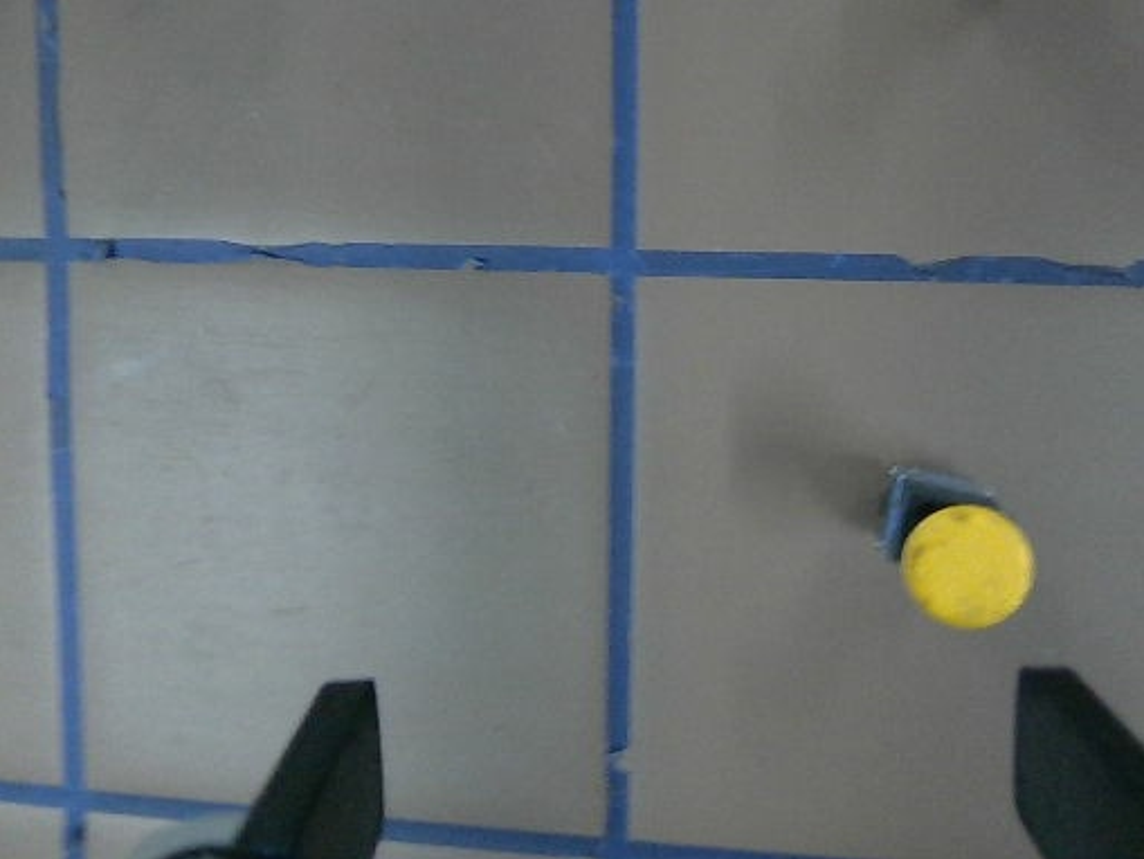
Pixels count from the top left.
For a 0.019 m opening, is the cap at (965, 567) narrow enough?
No
